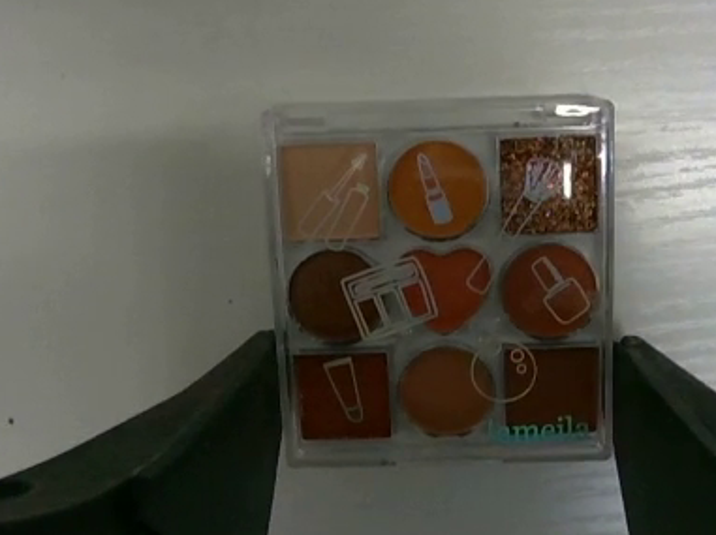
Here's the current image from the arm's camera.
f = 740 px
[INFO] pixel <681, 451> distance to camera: 9.5 centimetres
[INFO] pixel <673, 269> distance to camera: 13.8 centimetres
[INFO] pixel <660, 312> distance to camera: 14.1 centimetres
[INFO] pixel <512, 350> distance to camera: 12.8 centimetres
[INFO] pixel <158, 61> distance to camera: 14.4 centimetres
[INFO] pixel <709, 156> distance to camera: 13.3 centimetres
